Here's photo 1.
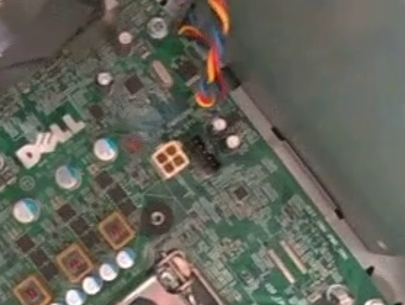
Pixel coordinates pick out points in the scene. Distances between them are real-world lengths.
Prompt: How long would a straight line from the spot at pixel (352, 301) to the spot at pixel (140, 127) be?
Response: 3.9in

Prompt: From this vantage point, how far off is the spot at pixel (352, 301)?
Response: 8.2in

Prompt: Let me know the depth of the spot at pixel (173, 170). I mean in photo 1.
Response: 8.0in

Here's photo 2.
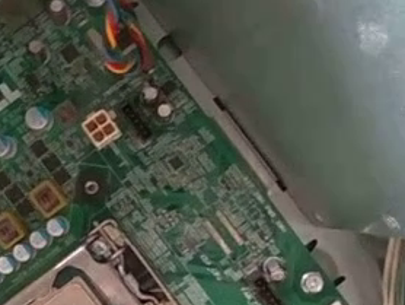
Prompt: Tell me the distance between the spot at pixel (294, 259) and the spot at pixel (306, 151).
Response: 2.2in

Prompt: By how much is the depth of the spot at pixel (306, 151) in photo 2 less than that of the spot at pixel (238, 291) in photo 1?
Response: 1.5in

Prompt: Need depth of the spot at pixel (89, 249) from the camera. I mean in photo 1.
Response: 8.1in

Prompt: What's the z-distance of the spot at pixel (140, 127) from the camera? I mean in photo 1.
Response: 8.4in

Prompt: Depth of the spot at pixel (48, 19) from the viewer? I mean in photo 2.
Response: 8.4in

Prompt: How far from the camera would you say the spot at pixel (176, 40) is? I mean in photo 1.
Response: 8.7in

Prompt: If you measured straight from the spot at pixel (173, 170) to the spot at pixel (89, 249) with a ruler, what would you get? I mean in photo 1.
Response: 1.7in

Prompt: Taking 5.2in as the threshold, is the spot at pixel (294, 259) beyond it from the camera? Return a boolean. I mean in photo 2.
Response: True

